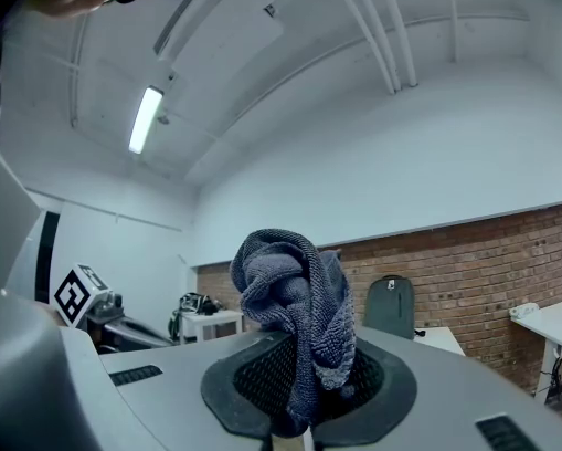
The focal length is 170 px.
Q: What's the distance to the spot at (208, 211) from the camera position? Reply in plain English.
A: Relative to the camera, the spot at (208, 211) sits at a depth of 3.07 meters.
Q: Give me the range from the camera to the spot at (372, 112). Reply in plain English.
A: Looking through the camera, the spot at (372, 112) is about 1.27 meters away.
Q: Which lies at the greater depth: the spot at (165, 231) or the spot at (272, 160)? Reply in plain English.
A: Comparing how far the spot at (165, 231) and the spot at (272, 160) are from the camera, the farther is the spot at (165, 231).
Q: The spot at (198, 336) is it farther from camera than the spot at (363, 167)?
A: yes
